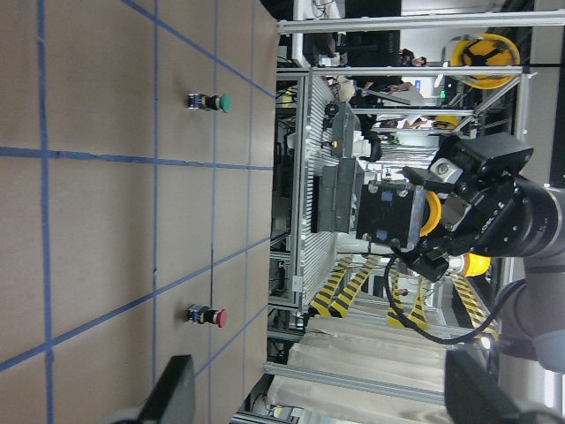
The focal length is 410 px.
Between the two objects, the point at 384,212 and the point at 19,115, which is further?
the point at 19,115

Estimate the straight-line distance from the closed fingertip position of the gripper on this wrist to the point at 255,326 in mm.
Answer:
1241

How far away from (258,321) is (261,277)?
14.8 cm

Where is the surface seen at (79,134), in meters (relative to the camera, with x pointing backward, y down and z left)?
(-0.542, -0.105, 0.273)

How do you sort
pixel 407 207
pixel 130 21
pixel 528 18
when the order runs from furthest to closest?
pixel 528 18 > pixel 130 21 > pixel 407 207

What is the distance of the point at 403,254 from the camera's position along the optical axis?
38.6cm

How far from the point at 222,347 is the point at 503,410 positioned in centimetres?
105.1

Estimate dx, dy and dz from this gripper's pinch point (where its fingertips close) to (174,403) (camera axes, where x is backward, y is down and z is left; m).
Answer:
(0.040, -0.002, 0.045)

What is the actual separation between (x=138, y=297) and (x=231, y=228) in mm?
409

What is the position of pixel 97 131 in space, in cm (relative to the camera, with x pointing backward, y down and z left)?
(-57.7, -11.6, 26.4)

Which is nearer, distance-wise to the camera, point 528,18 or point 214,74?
point 214,74

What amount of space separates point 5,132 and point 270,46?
97.2 centimetres

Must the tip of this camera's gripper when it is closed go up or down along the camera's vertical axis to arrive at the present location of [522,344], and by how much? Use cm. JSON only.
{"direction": "down", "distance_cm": 10.0}

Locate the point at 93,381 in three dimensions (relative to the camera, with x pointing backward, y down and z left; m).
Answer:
(-0.609, 0.250, 0.286)

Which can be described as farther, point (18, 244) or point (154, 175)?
point (154, 175)

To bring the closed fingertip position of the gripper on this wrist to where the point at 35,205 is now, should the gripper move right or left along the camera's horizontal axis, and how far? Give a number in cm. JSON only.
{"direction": "left", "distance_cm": 30.9}

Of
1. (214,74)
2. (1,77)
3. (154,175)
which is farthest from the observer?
(214,74)

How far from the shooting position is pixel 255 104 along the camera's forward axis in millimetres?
1189

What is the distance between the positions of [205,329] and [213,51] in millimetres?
634

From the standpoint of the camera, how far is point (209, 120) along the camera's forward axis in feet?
2.996

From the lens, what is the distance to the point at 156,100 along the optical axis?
70.9 centimetres

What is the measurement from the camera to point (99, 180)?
58.7 centimetres

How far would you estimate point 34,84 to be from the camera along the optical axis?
18.52 inches

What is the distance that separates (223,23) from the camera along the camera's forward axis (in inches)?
36.89

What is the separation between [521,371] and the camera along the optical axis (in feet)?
1.670

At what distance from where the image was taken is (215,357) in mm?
1054

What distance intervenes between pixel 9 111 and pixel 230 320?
809mm
